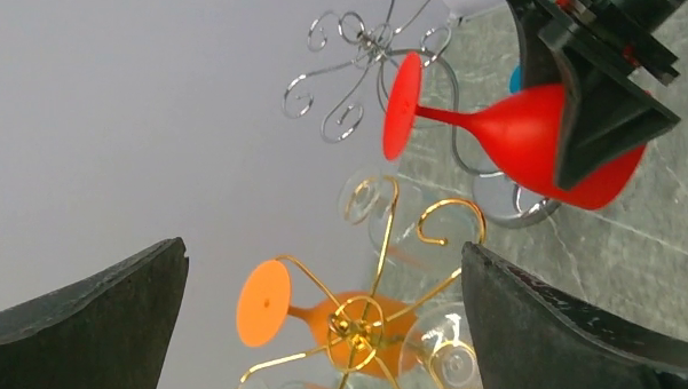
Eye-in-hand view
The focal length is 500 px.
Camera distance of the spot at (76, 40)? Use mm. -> It's about 576 mm away.
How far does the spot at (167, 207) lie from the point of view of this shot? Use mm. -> It's about 648 mm away.
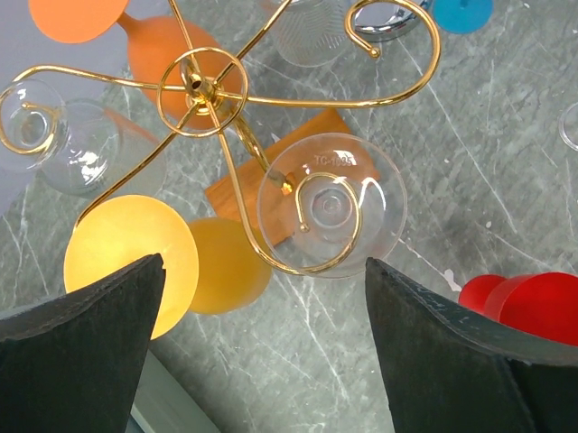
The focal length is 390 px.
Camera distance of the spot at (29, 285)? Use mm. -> It's about 604 mm away.
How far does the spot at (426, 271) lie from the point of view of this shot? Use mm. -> It's about 496 mm away.
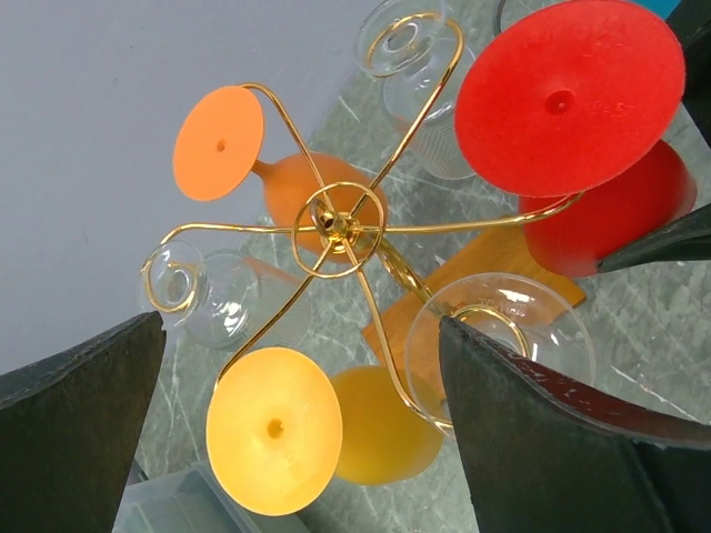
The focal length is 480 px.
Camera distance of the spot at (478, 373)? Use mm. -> It's about 114 mm away.
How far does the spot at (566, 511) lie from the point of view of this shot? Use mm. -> It's about 75 mm away.
